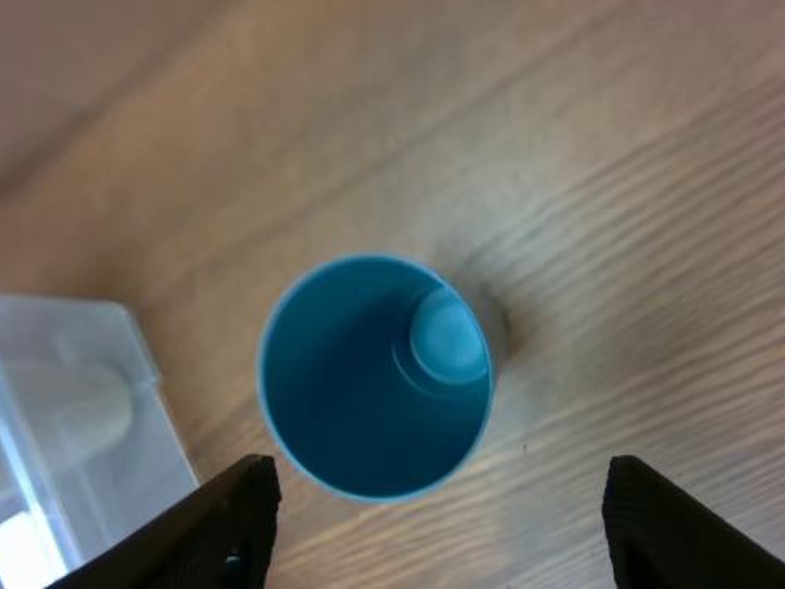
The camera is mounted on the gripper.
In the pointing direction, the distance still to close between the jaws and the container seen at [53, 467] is 0.145 meters.
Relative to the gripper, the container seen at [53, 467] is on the left.
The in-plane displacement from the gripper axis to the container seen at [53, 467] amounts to 0.204 meters left and 0.132 meters down.
